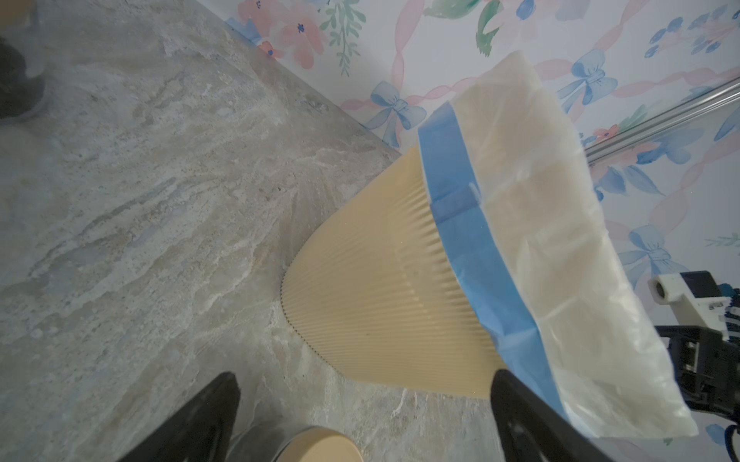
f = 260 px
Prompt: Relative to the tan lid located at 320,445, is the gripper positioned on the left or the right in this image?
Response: right

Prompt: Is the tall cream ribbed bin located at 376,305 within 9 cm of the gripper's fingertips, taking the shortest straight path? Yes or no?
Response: no

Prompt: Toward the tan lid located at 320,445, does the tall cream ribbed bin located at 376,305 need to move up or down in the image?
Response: down

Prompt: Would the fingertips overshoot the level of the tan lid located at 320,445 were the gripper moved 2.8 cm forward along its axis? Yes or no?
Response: no

